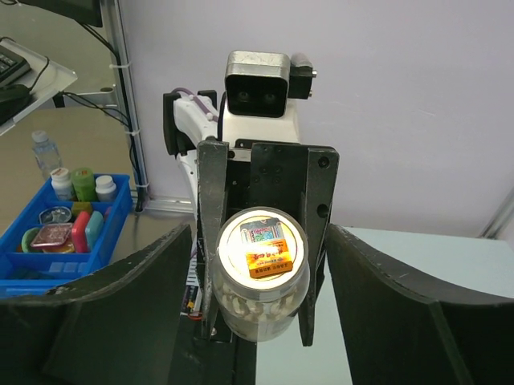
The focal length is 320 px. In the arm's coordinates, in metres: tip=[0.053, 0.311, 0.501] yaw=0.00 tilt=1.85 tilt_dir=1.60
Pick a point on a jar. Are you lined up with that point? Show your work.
Jar: pixel (259, 298)
Where the gripper would land, going straight down: (258, 229)
Offset right in the picture ≈ 0.002 m
Offset up in the picture ≈ -0.026 m
Picture right, in the arm's axes = (cos(yaw), sin(yaw)) = (cos(0.00), sin(0.00)) = (1.000, 0.000)
Picture up, in the arm's axes = (-sin(yaw), cos(yaw)) = (0.000, 1.000)
Move = offset right * picture right + offset up * picture up = 0.002 * (1.000, 0.000) + (-0.026) * (0.000, 1.000) = (0.002, -0.026) m
Goal = tip + move = (0.053, 0.311) + (0.002, -0.026) = (0.055, 0.285) m
Distance to move = sqrt(0.002^2 + (-0.026)^2) = 0.026 m
Lined up (within 0.02 m)? 0.026 >= 0.02, so no
